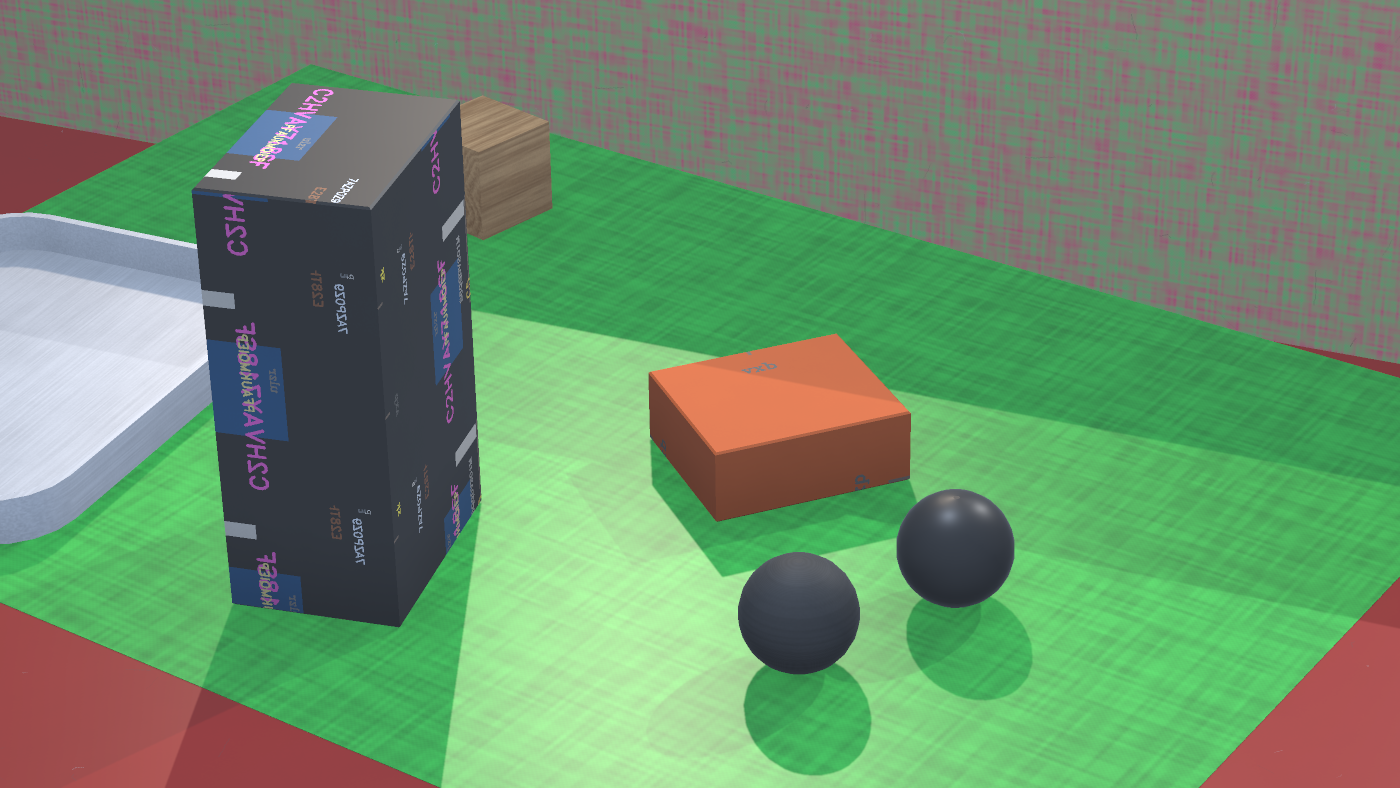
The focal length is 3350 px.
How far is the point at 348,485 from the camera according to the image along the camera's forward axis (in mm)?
1184

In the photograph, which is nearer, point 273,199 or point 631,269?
point 273,199

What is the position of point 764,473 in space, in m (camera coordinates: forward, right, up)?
(1.266, 0.024, -0.030)

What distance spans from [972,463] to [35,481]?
363mm

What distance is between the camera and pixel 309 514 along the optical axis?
1.194m

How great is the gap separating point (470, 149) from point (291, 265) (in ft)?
1.069

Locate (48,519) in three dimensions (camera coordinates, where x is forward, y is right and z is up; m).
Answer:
(1.267, -0.246, -0.047)

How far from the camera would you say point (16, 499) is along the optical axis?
125.6 centimetres

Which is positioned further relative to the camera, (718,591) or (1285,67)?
(1285,67)

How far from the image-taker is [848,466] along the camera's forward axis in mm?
1280

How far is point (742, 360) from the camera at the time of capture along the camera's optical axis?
131.7 cm

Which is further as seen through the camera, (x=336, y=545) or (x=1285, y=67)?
(x=1285, y=67)

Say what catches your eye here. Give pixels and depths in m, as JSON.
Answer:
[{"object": "ball", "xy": [955, 548], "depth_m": 1.188}]

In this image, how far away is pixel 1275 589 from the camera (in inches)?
48.12

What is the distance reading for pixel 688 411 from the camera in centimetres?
128.2

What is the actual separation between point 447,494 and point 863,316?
0.804 ft

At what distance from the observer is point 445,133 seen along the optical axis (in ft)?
3.910

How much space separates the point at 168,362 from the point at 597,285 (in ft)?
0.617
